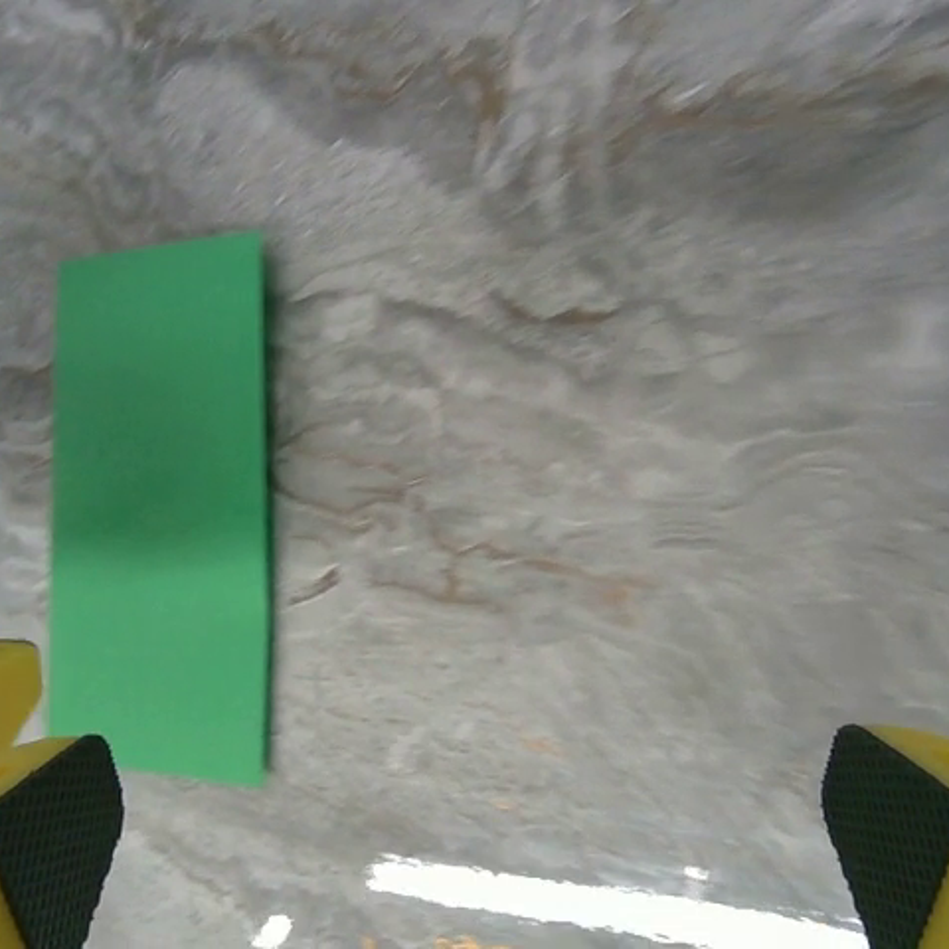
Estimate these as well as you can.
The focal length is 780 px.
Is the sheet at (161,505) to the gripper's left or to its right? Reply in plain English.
The sheet at (161,505) lies to the gripper's left.
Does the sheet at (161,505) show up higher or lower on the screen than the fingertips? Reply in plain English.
In the picture, the sheet at (161,505) appears higher than the fingertips.
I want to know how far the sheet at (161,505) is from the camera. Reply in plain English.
The camera is separated from the sheet at (161,505) by 29.6 centimeters.
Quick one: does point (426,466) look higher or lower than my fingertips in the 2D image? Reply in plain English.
Point (426,466) is higher in the 2D image.
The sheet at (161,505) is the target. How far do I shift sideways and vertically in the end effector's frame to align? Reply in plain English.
The in-plane displacement from the gripper axis to the sheet at (161,505) amounts to 11.6 centimeters to the left and 6.5 centimeters down.
